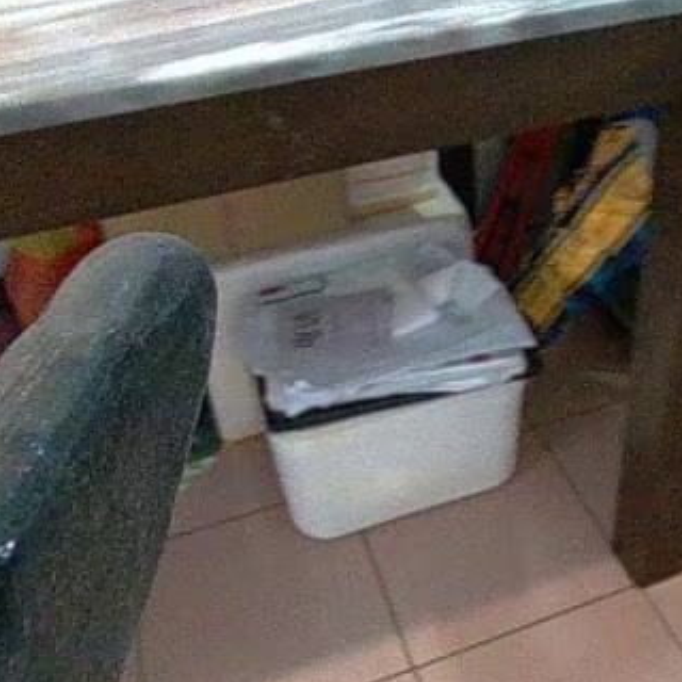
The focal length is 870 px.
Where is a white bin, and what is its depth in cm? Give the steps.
Pixel: (371, 469)
Opposite edges: (285, 487), (516, 440)
Span in pixels = √((516 − 285)² + (487 − 440)²) = 236 px
Actual span ≈ 28.6 cm
Depth = focal length × actual span / span in pixels = 870 × 28.6 / 236 = 105.4 cm
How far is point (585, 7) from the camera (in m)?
0.55
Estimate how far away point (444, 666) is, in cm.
92.7
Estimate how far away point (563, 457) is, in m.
1.15
